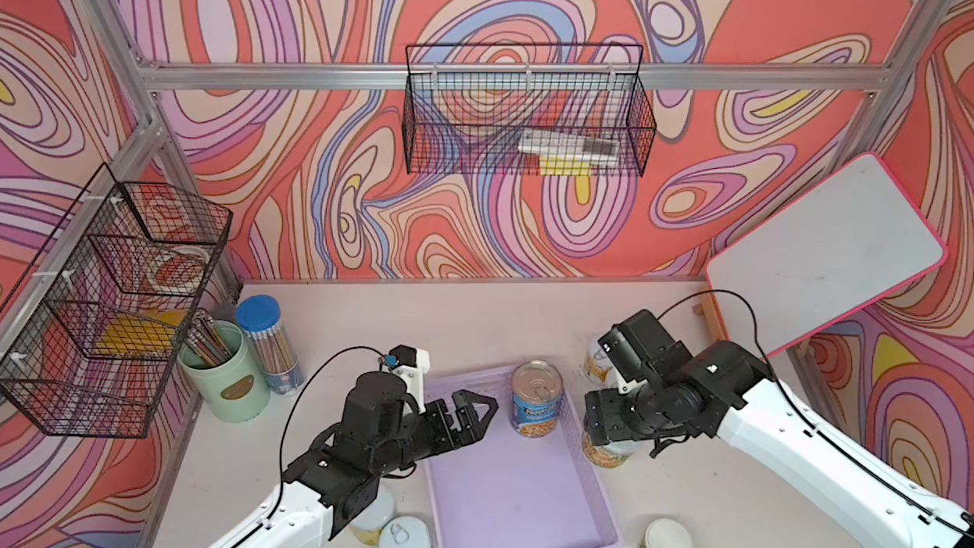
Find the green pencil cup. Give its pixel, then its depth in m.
(217, 359), 0.938 m
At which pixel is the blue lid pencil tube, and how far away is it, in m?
(260, 317), 0.906 m
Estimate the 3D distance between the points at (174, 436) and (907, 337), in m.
1.251
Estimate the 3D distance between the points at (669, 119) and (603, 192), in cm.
17.8
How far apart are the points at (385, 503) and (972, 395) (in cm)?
83.5
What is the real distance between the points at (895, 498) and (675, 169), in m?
0.759
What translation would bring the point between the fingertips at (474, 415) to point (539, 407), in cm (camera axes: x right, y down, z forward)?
10.4, 0.3, 11.0
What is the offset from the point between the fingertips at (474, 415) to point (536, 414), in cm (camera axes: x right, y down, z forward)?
10.0, 1.6, 12.0
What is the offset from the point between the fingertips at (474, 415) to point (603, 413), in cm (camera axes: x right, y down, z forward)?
15.9, -1.8, -10.8
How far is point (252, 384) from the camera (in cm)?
97.5
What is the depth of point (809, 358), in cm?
115.6
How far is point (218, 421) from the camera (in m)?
1.015
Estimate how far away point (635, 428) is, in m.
0.676
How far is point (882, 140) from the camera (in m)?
0.957
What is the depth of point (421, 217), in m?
1.142
